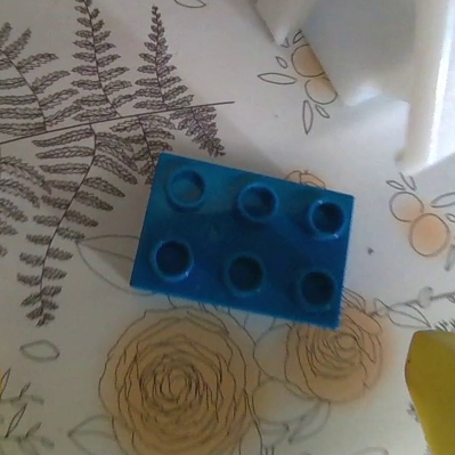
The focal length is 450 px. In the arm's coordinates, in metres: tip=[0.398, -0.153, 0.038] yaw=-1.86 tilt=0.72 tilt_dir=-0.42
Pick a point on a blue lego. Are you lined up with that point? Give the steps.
Blue lego: at (233, 237)
Going straight down, the gripper lands at: (192, 350)
Error right in the picture ≈ 0.008 m
Error up in the picture ≈ 0.025 m
Picture right, in the arm's axes = (cos(yaw), sin(yaw)) = (cos(-1.86), sin(-1.86)) = (-0.285, -0.958)
Picture up, in the arm's axes = (-sin(yaw), cos(yaw)) = (0.958, -0.285)
Move = error right × picture right + error up × picture up = 0.008 × (-0.285, -0.958) + 0.025 × (0.958, -0.285) = (0.022, -0.015) m
New position = tip + move = (0.398, -0.153) + (0.022, -0.015) = (0.420, -0.168) m
Length of the move = √(0.022² + (-0.015)²) = 0.027 m
Lined up (within 0.02 m)? 0.027 ≥ 0.02, so no
